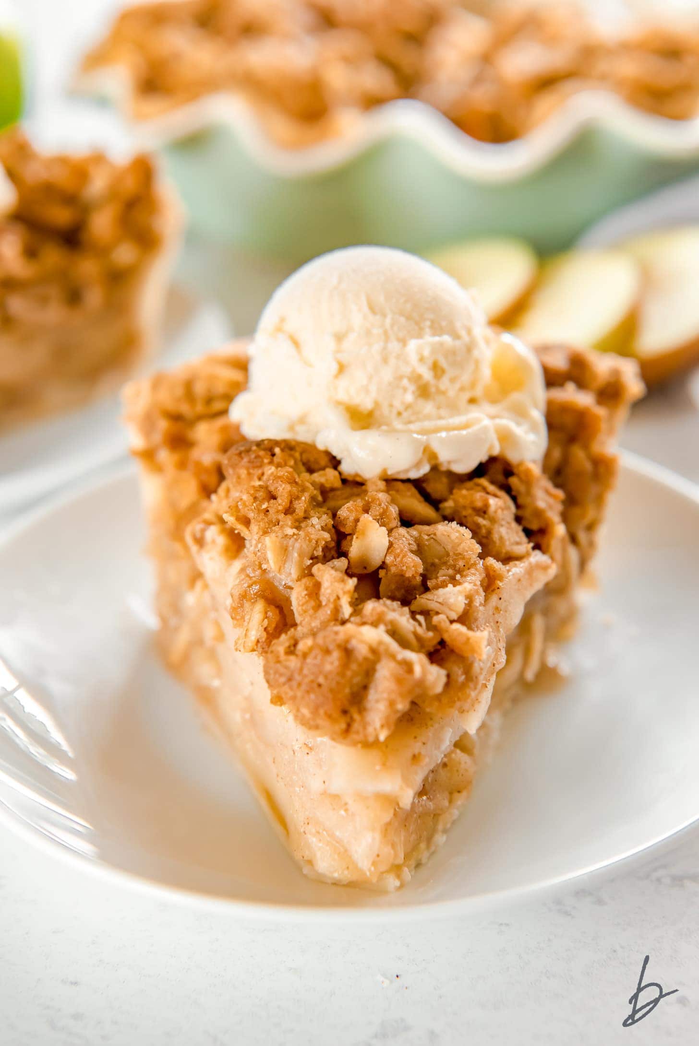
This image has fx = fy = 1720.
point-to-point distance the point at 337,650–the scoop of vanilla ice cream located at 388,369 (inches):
2.7
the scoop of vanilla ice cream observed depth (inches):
13.1
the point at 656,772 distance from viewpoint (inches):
12.5
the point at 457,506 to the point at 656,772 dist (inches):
2.4
